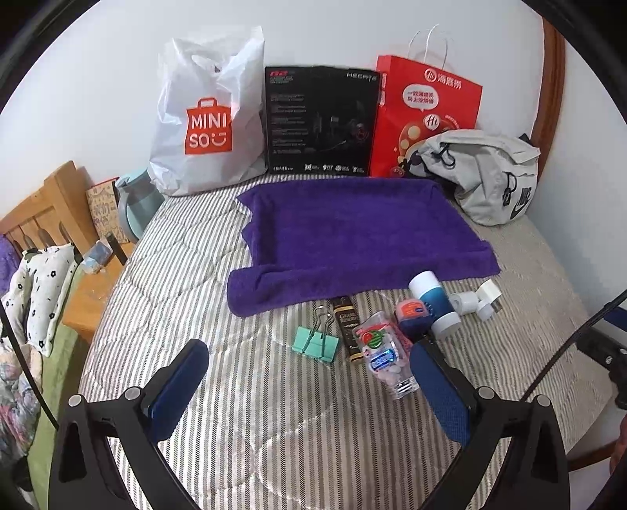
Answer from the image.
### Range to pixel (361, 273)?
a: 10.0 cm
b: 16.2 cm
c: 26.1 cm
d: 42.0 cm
c

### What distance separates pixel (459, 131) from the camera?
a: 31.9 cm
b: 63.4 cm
a

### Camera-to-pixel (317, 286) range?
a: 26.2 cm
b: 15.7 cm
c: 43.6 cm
a

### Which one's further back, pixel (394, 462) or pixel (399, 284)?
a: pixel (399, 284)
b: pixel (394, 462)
a

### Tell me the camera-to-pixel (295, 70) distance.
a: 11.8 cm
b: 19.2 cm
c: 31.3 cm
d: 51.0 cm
c

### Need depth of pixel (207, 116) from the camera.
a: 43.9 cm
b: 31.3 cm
b

